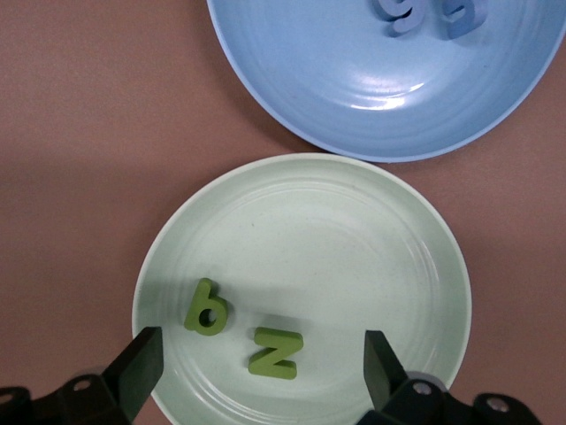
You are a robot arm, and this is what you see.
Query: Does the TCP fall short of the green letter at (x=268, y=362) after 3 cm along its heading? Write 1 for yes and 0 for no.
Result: 1
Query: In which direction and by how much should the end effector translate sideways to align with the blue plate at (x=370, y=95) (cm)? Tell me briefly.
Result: About 6.0 cm to the right.
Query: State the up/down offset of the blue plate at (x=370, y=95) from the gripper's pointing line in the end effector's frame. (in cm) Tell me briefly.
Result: Target offset 13.0 cm up.
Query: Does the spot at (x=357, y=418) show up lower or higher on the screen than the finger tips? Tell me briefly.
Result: The spot at (x=357, y=418) is lower in the photo.
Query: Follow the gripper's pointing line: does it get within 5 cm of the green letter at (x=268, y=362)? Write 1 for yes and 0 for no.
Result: 1
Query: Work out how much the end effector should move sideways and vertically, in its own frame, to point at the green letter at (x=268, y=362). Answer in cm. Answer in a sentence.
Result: It's 0.1 cm to the left and 3.4 cm down in the gripper's frame.
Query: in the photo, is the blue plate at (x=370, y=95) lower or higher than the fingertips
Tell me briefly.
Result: The blue plate at (x=370, y=95) is higher in the photo.
